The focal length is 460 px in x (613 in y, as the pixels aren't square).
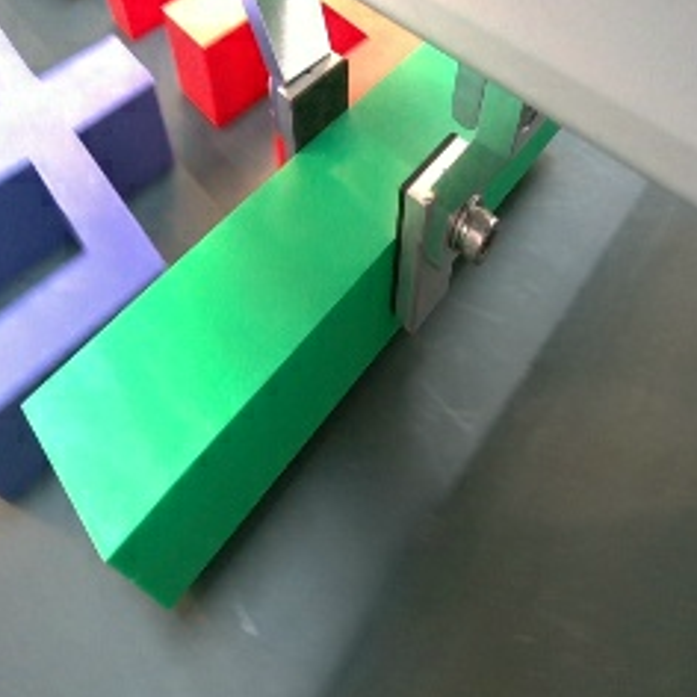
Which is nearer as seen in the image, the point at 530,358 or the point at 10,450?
the point at 10,450

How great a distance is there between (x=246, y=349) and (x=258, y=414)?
1.3 centimetres

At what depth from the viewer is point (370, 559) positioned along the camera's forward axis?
13.3 cm

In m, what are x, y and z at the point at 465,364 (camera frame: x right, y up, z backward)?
(0.040, -0.004, -0.160)

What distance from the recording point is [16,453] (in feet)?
0.426

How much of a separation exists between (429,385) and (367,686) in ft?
0.244

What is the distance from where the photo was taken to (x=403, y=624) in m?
0.110

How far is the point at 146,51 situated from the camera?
0.229m

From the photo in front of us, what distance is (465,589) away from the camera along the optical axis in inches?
4.19

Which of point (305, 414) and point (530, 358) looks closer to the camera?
point (305, 414)

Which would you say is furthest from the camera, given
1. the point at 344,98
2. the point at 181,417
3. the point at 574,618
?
the point at 344,98

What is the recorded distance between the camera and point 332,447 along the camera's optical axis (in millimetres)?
146

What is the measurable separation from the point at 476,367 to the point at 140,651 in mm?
121

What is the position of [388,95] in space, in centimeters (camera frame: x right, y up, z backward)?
(1.4, 6.7, -16.1)

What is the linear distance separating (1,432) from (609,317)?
0.177m

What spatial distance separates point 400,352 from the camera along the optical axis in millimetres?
161

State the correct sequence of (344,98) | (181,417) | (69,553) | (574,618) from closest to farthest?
(574,618) → (181,417) → (69,553) → (344,98)

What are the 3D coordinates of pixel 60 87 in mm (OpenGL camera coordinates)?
(-108, 74, -170)

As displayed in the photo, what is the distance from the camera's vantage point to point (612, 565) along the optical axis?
0.090 meters

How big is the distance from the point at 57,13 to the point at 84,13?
0.014m

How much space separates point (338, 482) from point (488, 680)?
0.063m

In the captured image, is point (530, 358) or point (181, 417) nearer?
point (181, 417)

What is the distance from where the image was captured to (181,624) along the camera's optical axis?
12.5cm
